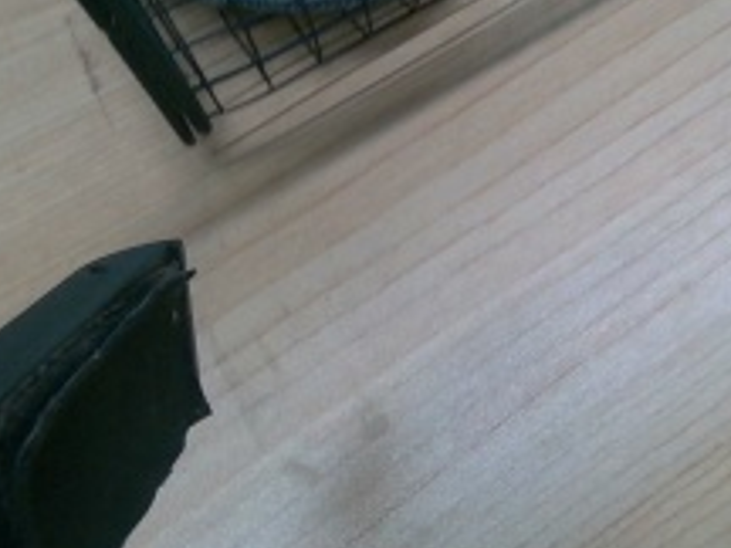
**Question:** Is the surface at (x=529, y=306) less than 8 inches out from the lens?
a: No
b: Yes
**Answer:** b

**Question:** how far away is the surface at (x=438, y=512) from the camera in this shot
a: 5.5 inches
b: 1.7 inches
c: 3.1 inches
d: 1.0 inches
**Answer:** a

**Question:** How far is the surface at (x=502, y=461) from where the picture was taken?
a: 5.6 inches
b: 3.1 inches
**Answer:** a

